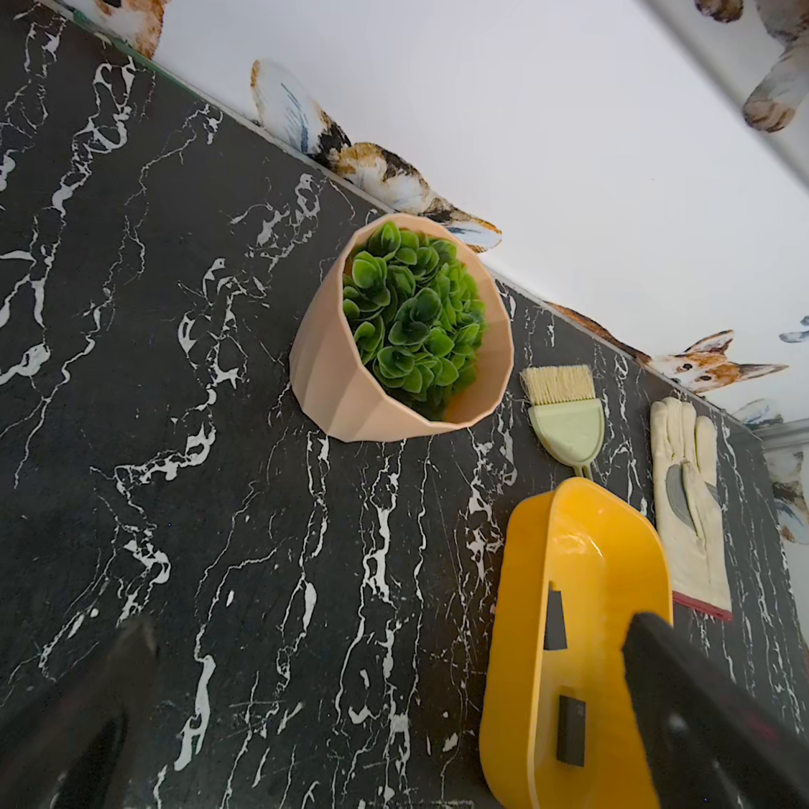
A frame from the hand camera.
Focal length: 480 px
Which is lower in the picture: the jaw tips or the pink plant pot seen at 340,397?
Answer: the jaw tips
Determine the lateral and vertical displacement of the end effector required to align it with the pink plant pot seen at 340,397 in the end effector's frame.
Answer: left by 3.4 cm, down by 6.1 cm
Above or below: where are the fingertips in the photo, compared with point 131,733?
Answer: above
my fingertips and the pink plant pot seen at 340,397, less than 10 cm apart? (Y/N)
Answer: N
